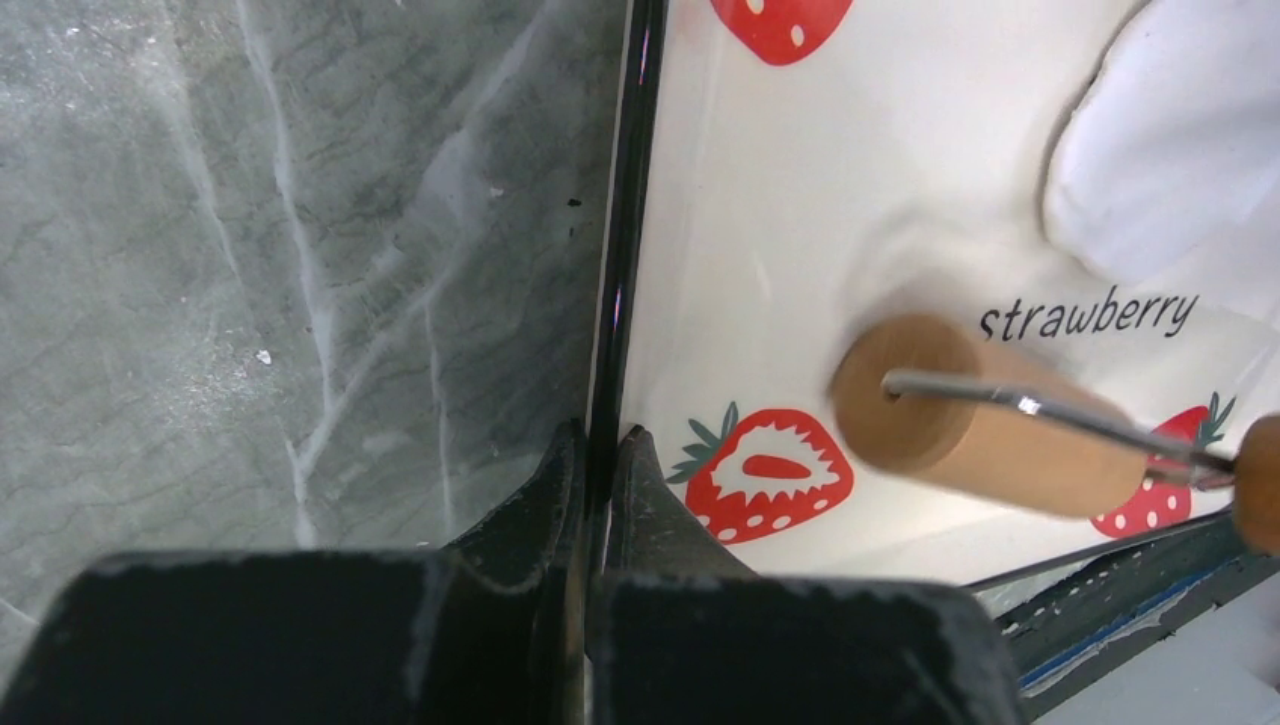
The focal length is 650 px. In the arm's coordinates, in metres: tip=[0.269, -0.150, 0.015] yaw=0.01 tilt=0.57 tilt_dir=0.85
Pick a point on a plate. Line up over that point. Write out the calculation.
Plate: at (755, 227)
Going straight down, the gripper lands at: (600, 426)
Error right in the picture ≈ 0.035 m
Error up in the picture ≈ 0.046 m
Picture right, in the arm's axes = (cos(yaw), sin(yaw)) = (cos(0.01), sin(0.01)) = (1.000, 0.010)
Picture up, in the arm's axes = (-sin(yaw), cos(yaw)) = (-0.010, 1.000)
Move = error right × picture right + error up × picture up = 0.035 × (1.000, 0.010) + 0.046 × (-0.010, 1.000) = (0.035, 0.046) m
New position = tip + move = (0.269, -0.150) + (0.035, 0.046) = (0.304, -0.104) m
Distance to move = √(0.035² + 0.046²) = 0.058 m
Already lined up (within 0.02 m)? 0.058 ≥ 0.02, so no
